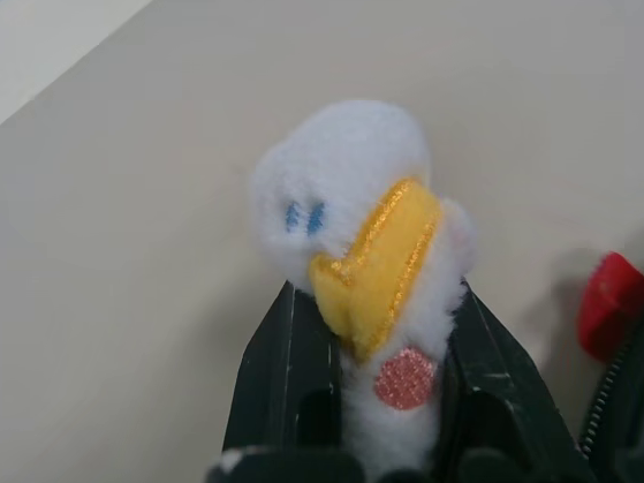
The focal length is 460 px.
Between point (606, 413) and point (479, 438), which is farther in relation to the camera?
point (606, 413)

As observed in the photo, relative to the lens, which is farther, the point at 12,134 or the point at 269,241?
the point at 12,134

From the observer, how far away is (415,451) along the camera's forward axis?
2.67 inches

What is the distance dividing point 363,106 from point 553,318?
8.6cm

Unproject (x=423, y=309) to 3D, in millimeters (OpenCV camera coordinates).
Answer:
(15, 10, 66)

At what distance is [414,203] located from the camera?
0.070 meters

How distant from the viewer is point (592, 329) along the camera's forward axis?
118 mm

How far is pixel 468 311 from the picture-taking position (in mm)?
73

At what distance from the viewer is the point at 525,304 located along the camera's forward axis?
12.8 cm

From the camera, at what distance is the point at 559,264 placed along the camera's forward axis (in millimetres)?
131

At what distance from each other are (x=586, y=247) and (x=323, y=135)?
0.321 feet

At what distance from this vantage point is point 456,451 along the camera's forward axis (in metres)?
0.066

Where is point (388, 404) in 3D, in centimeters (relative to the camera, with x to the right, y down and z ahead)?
(1.0, 2.4, 6.7)

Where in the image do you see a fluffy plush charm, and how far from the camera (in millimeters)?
(360, 242), 68 millimeters

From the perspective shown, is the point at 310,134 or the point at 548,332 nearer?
the point at 310,134

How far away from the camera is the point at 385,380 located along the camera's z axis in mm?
66
